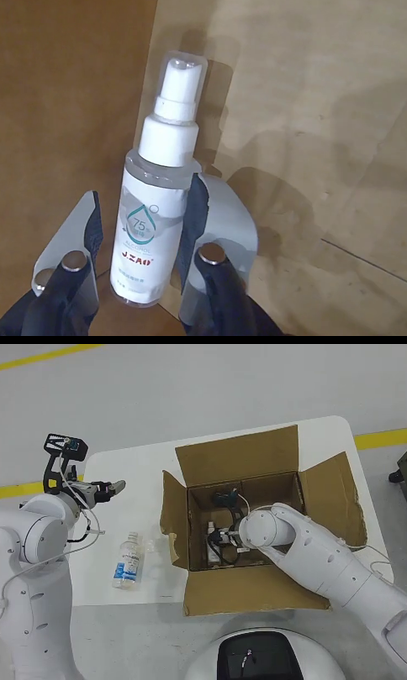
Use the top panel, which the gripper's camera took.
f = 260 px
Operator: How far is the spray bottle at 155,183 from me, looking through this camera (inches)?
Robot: 4.6
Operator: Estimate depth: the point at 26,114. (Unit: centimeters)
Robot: 9.4
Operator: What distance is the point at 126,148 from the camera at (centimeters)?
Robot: 15.6
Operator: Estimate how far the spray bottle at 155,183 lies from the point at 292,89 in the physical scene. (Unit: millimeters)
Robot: 67
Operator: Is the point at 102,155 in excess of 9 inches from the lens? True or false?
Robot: False
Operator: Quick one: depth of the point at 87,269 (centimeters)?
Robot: 7.4
